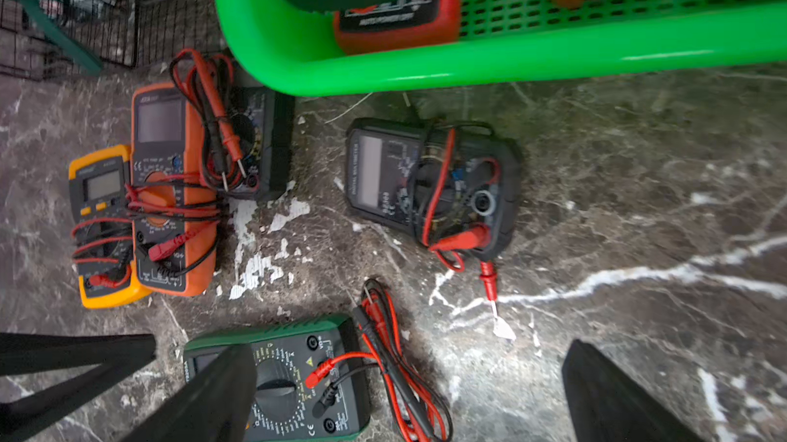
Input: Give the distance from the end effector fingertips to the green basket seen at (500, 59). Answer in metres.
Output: approx 0.106 metres
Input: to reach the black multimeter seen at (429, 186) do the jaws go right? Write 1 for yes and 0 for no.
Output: 1
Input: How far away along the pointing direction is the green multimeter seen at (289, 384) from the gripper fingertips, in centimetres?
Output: That'd be 9.5 centimetres.
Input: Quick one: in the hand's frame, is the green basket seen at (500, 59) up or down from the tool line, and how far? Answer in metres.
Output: You'd move 0.068 metres up.
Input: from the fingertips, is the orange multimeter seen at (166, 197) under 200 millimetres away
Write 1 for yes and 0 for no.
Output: 0
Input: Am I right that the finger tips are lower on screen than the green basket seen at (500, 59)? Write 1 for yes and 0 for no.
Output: 1.
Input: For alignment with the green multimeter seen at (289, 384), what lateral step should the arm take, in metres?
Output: Roughly 0.092 metres left.
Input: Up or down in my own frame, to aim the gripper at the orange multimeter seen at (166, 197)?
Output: Go down.
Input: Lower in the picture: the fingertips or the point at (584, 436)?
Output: The point at (584, 436) is lower in the picture.
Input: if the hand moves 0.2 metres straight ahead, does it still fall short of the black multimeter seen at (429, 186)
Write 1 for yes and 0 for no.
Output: 0
